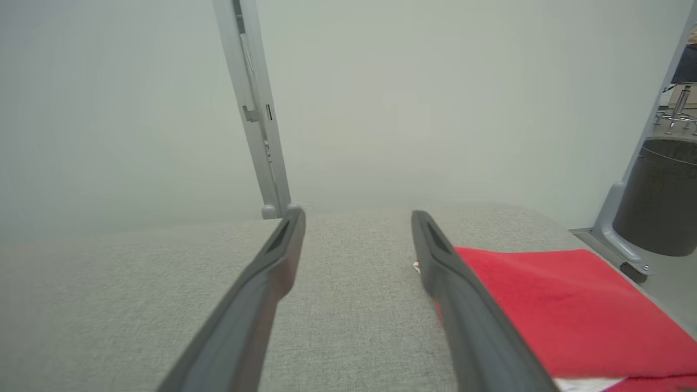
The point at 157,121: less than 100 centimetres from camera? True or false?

True

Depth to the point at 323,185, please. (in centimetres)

Approximately 71.9 centimetres

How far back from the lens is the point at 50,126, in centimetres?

Approximately 61.5 centimetres

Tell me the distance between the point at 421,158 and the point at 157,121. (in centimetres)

Approximately 64.8 centimetres

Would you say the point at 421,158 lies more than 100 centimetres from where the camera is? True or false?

False

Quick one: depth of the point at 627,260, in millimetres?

Approximately 783 millimetres

